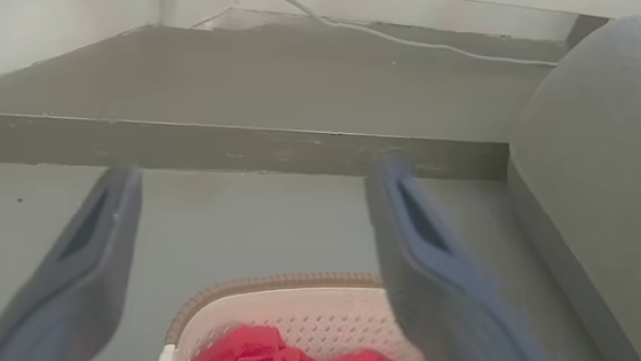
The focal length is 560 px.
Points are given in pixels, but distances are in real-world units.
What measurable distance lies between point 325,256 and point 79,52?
1.578 ft

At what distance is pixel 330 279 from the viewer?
512 millimetres

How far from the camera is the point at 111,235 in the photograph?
0.286 ft

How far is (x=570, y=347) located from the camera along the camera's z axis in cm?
72.5

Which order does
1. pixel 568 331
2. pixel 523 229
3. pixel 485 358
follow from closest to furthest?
1. pixel 485 358
2. pixel 568 331
3. pixel 523 229

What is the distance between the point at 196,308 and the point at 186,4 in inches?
26.07

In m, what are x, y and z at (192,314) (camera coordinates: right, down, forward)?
(-0.103, 0.109, 0.456)

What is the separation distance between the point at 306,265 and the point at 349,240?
82mm

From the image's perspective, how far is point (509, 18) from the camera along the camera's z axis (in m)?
1.24

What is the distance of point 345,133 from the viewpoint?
32.09 inches

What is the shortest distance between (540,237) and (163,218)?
49.7 cm

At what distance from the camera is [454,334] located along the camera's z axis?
0.07m

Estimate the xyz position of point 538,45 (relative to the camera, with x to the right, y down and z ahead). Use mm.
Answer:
(460, -287, 1198)

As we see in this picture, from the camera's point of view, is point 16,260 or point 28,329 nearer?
point 28,329

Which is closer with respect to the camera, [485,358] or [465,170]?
[485,358]

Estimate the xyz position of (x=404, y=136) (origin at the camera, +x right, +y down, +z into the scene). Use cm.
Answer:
(12.5, -6.6, 84.1)

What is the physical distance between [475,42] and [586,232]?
0.59 meters

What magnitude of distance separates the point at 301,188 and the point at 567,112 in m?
0.36

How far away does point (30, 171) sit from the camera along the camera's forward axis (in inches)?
28.42

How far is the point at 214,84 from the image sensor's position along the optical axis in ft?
2.72

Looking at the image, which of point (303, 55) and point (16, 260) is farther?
point (303, 55)

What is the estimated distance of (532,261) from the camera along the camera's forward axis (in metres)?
0.82

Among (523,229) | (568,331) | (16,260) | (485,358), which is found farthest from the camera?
(523,229)
